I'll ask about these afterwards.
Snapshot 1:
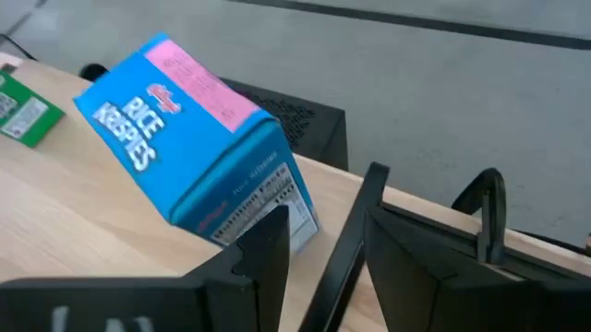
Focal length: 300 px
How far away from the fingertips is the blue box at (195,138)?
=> 0.054 m
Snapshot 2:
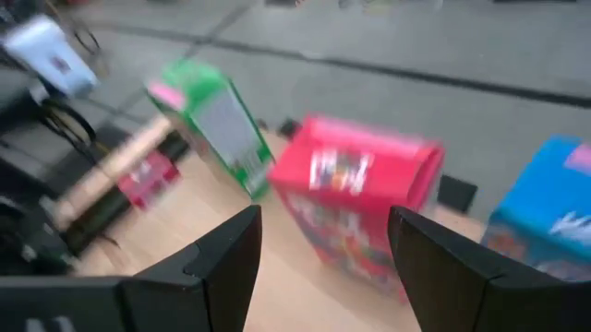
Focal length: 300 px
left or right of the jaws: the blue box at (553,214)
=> right
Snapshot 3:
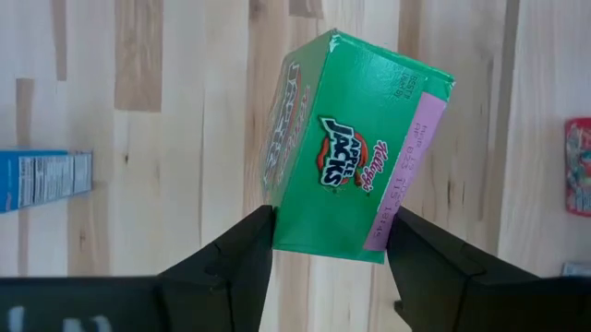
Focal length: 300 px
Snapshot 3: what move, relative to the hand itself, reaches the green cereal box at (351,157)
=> right by 0.007 m, up by 0.025 m and back by 0.005 m
